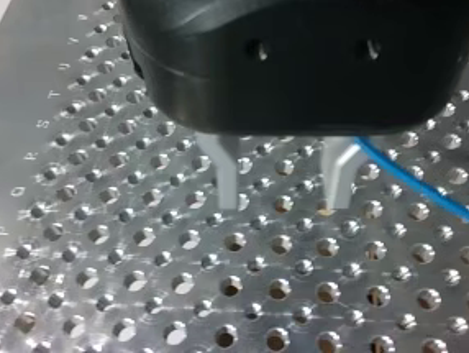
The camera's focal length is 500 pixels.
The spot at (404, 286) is 0.0 centimeters above the table.
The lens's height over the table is 20.0 centimeters.
